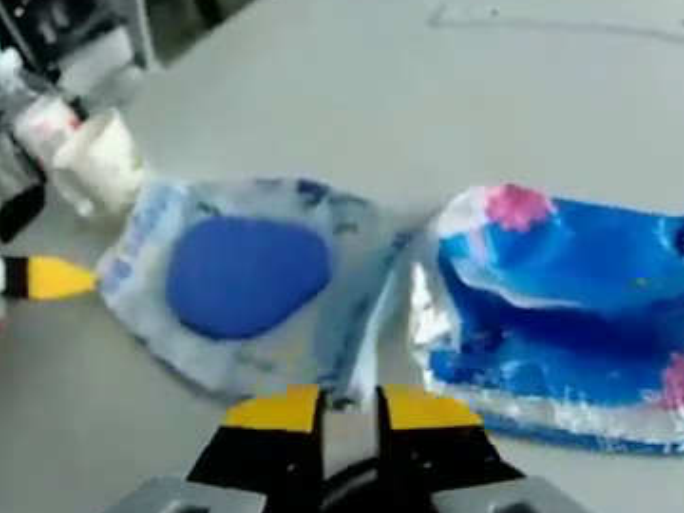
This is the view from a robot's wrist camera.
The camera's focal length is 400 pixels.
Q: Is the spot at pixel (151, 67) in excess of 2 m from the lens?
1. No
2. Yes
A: 1
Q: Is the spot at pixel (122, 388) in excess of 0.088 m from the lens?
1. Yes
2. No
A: 1
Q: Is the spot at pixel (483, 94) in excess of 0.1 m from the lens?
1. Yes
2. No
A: 1
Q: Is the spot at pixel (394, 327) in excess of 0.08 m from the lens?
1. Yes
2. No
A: 1
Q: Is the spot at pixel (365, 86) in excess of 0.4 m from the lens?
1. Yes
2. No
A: 2
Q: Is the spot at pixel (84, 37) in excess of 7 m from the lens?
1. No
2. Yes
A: 1
